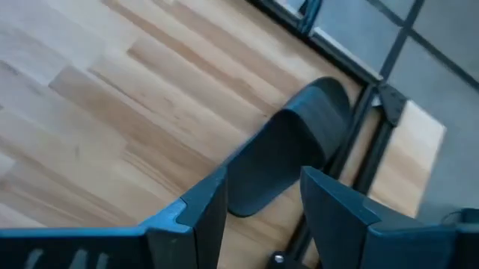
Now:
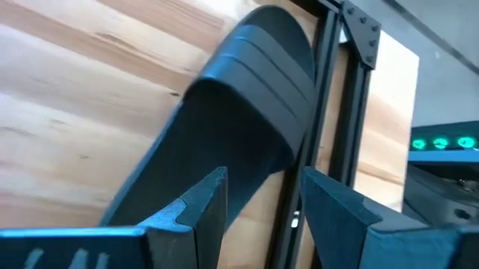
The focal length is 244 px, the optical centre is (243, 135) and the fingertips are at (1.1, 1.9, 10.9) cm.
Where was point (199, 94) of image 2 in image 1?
[280, 117]
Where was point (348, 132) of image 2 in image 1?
[368, 163]
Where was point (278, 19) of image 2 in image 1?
[332, 85]
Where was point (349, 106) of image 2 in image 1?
[373, 147]
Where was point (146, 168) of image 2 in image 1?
[242, 152]
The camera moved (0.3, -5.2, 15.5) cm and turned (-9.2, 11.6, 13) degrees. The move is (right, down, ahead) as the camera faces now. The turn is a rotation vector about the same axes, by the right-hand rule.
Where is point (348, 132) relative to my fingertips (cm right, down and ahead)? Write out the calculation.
Same point in image 1: (368, 163)
Lens distortion: small
Without the rotation = (368, 163) rotated by (9.2, -11.6, -13) degrees = (310, 102)
Parallax in x = 310 - 348 = -38 px
Pixels from centre = 310 - 243 = 67 px
Depth = (focal length * move right - pixels from centre * move ahead) / parallax = (244 * 0.3 - 67 * 15.5) / (-38) = (73.2 - 1038.5) / (-38) = -965.3 / (-38) = 25.4 cm
Right of the camera = (x - centre x) * depth / focal length = (348 - 243) * 25.4 / 244 = 10.9 cm
Down from the camera = (y - centre y) * depth / focal length = (132 - 135) * 25.4 / 244 = -0.3 cm
From the fingertips = (right, down, depth) - fingertips = (10.9, -0.3, 25.4) - (1.1, 1.9, 10.9) = (9.8, -2.2, 14.5) cm
If I closed now, would that point be between the fingertips? no
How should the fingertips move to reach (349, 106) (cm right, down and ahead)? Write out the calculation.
Same point in image 1: (373, 147)
Lens distortion: small
Without the rotation = (373, 147) rotated by (9.2, -11.6, -13) degrees = (312, 86)
Parallax in x = 312 - 349 = -37 px
Pixels from centre = 312 - 243 = 69 px
Depth = (focal length * move right - pixels from centre * move ahead) / parallax = (244 * 0.3 - 69 * 15.5) / (-37) = (73.2 - 1069.5) / (-37) = -996.3 / (-37) = 26.9 cm
Right of the camera = (x - centre x) * depth / focal length = (349 - 243) * 26.9 / 244 = 11.7 cm
Down from the camera = (y - centre y) * depth / focal length = (106 - 135) * 26.9 / 244 = -3.2 cm
From the fingertips = (right, down, depth) - fingertips = (11.7, -3.2, 26.9) - (1.1, 1.9, 10.9) = (10.6, -5.1, 16.0) cm
If I closed now, would that point be between the fingertips? no
